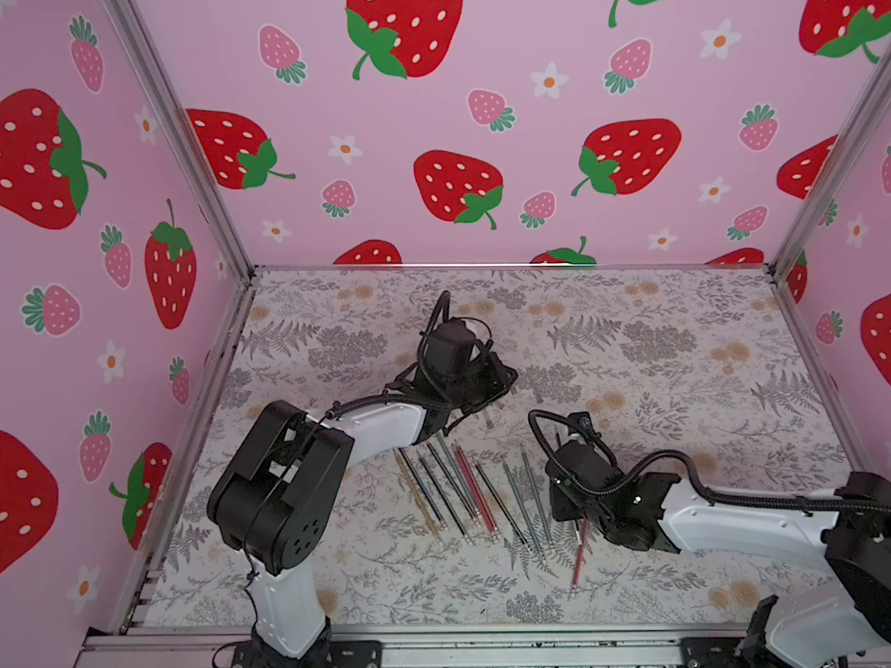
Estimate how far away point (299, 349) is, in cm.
110.7
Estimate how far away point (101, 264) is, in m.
0.821
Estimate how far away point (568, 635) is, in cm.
78.9
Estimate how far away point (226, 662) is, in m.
0.756
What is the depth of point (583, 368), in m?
1.076
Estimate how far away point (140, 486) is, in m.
0.911
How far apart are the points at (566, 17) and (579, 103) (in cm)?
15.4
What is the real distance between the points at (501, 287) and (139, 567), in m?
0.812
